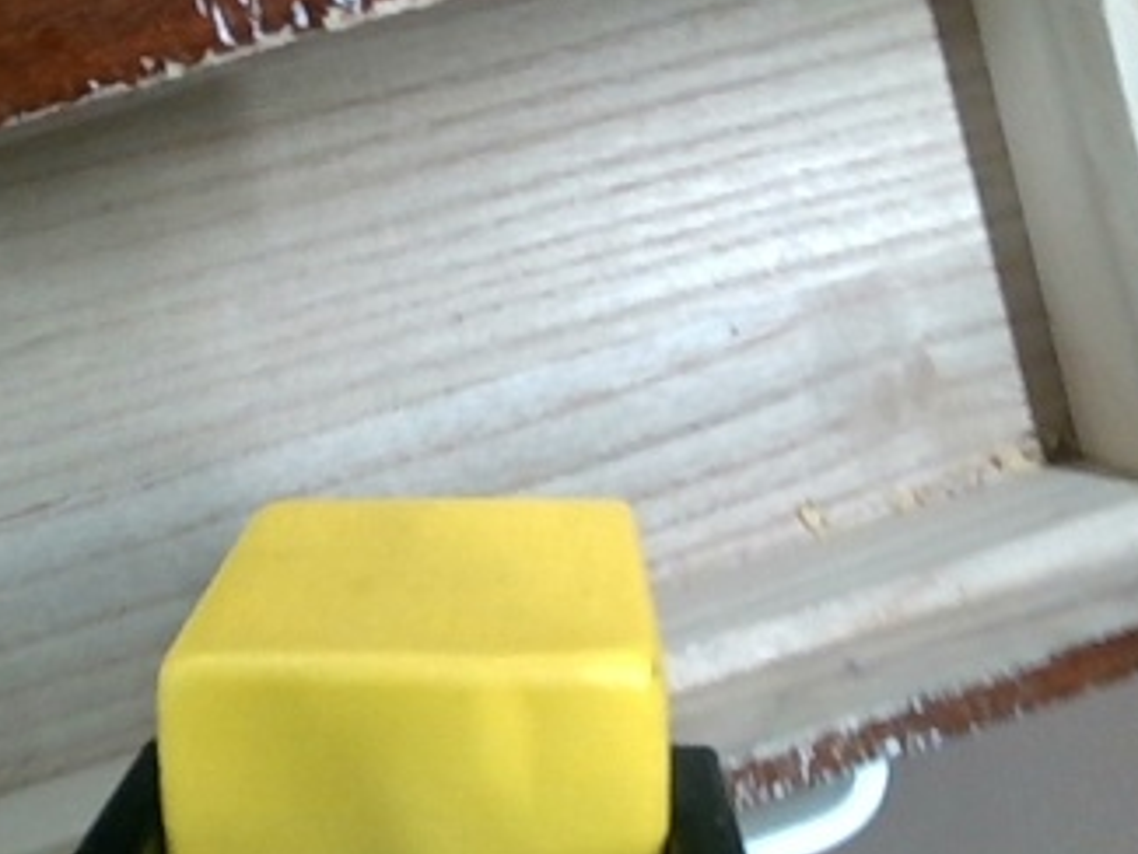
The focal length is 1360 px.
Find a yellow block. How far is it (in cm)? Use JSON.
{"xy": [414, 691], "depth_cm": 12.7}
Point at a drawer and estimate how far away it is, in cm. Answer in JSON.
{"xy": [772, 225], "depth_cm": 29.8}
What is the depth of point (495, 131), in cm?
29.0
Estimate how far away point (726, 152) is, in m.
0.296
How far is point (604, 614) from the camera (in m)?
0.140
